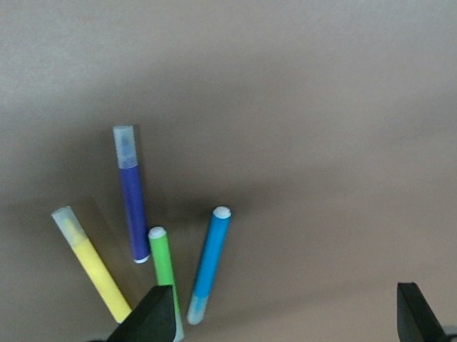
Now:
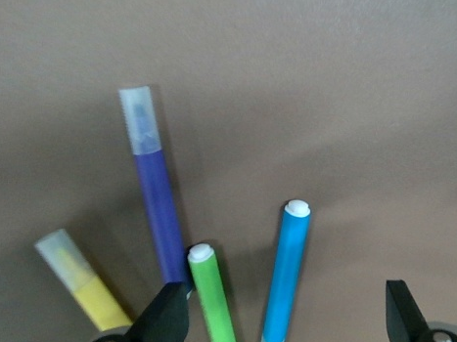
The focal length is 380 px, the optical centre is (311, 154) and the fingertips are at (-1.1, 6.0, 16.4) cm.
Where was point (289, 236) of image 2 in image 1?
[213, 235]
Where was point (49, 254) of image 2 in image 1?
[59, 221]
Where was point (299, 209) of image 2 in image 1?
[223, 213]
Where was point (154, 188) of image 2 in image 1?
[129, 189]
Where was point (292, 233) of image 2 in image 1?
[215, 233]
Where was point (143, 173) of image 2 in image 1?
[123, 180]
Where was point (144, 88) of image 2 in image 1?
[129, 127]
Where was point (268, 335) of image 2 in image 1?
[197, 291]
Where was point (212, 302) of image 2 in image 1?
[162, 264]
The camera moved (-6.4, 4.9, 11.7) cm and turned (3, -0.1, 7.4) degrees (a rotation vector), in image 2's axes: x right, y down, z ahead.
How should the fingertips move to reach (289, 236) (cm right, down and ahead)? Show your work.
Same point in image 1: (213, 235)
Lens distortion: small
Corrected for the turn = (213, 235) rotated by (-3, 0.1, -7.4) degrees = (225, 268)
Parallax in x = 225 - 289 = -64 px
Pixels from centre = 225 - 311 = -86 px
Depth = (focal length * move right - pixels from centre * move ahead) / parallax = (380 * (-6.4) - (-86) * 11.7) / (-64) = (-2432 - (-1006.2)) / (-64) = -1425.8 / (-64) = 22.3 cm
Right of the camera = (x - centre x) * depth / focal length = (289 - 311) * 22.3 / 380 = -1.3 cm
Down from the camera = (y - centre y) * depth / focal length = (236 - 154) * 22.3 / 380 = 4.8 cm
Offset = (right, down, depth) - fingertips = (-1.3, 4.8, 22.3) - (-1.1, 6.0, 16.4) = (-0.2, -1.2, 5.9) cm
If I closed now, would that point be between the fingertips? no
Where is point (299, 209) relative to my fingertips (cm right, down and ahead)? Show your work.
Same point in image 1: (223, 213)
Lens distortion: small
Corrected for the turn = (223, 213) rotated by (-3, 0.1, -7.4) degrees = (232, 244)
Parallax in x = 232 - 299 = -67 px
Pixels from centre = 232 - 311 = -79 px
Depth = (focal length * move right - pixels from centre * move ahead) / parallax = (380 * (-6.4) - (-79) * 11.7) / (-67) = (-2432 - (-924.3)) / (-67) = -1507.7 / (-67) = 22.5 cm
Right of the camera = (x - centre x) * depth / focal length = (299 - 311) * 22.5 / 380 = -0.7 cm
Down from the camera = (y - centre y) * depth / focal length = (209 - 154) * 22.5 / 380 = 3.3 cm
Offset = (right, down, depth) - fingertips = (-0.7, 3.3, 22.5) - (-1.1, 6.0, 16.4) = (0.4, -2.7, 6.1) cm
If I closed now, would that point be between the fingertips? no
